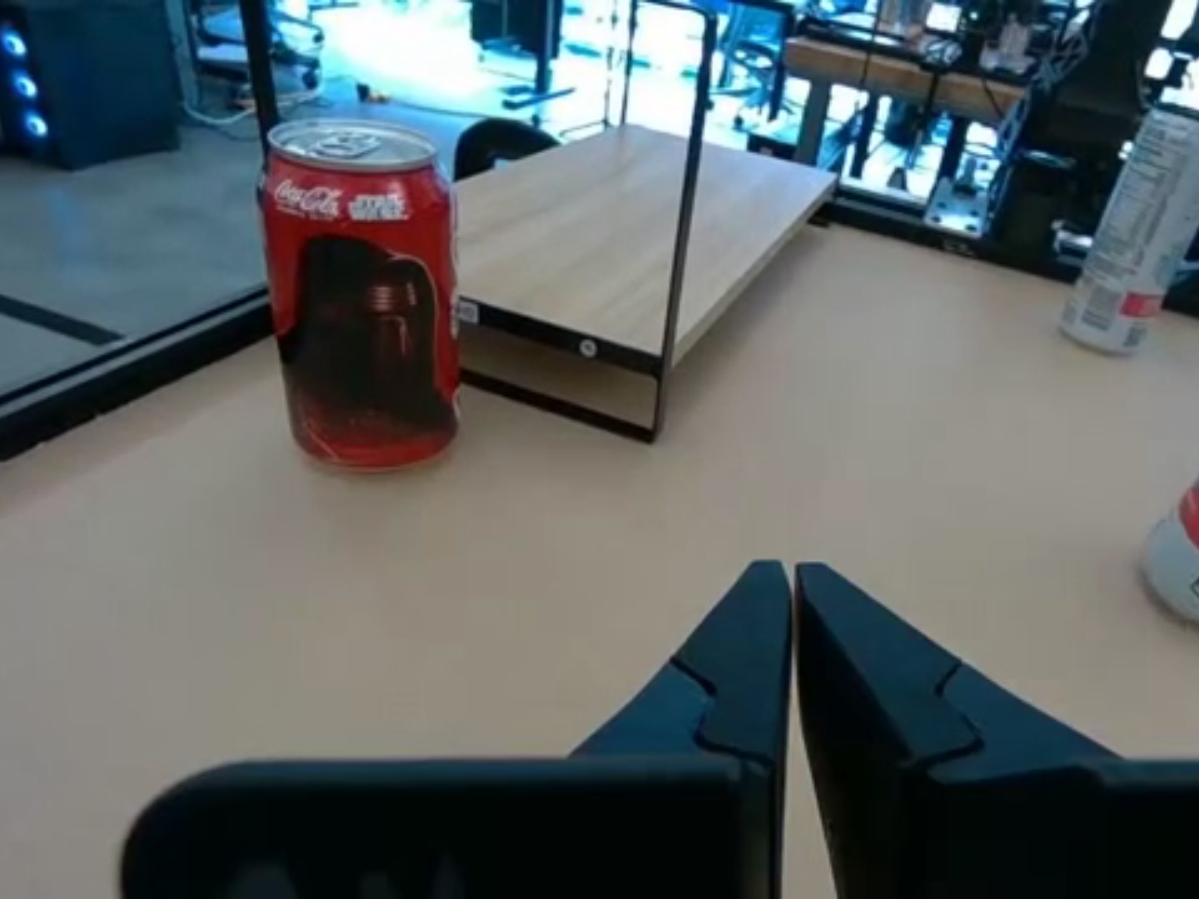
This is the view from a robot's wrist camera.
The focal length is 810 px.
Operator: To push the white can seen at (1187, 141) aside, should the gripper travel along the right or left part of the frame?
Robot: right
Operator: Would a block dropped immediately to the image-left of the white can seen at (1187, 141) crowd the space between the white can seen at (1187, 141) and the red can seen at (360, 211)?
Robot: yes
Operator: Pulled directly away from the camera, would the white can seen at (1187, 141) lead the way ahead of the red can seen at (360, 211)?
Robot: yes
